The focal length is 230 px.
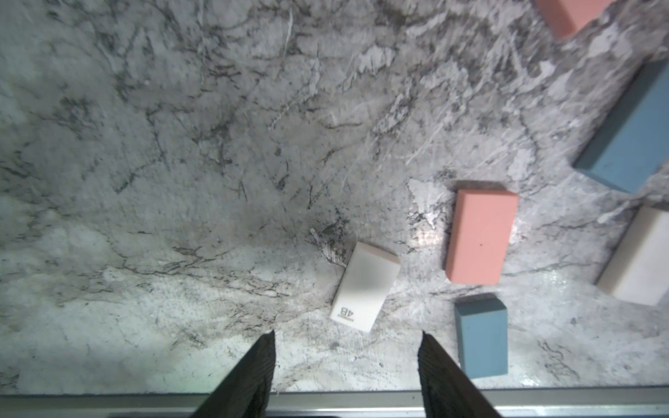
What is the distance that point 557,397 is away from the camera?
14.9 centimetres

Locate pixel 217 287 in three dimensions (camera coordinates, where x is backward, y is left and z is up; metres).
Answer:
(-0.140, 0.074, -0.042)

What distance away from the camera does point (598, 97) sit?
99 mm

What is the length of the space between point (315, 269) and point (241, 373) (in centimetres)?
6.2

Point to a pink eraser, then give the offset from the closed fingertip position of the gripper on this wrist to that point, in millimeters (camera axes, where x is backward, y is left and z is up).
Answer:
(479, 235), offset (-16, -65, 40)

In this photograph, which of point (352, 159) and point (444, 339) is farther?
point (444, 339)

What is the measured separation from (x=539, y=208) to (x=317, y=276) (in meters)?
0.119

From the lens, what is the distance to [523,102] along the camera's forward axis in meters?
0.102

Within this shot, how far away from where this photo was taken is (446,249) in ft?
0.409

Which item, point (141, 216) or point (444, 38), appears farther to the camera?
point (141, 216)

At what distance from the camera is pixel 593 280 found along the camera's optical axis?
125mm

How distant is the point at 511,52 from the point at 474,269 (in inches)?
3.58

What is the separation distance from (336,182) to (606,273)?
0.146 meters

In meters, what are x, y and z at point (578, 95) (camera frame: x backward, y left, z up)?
(-0.100, -0.101, 0.047)

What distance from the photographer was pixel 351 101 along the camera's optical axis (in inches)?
4.14

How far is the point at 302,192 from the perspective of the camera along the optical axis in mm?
119

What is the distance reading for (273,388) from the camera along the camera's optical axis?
162mm
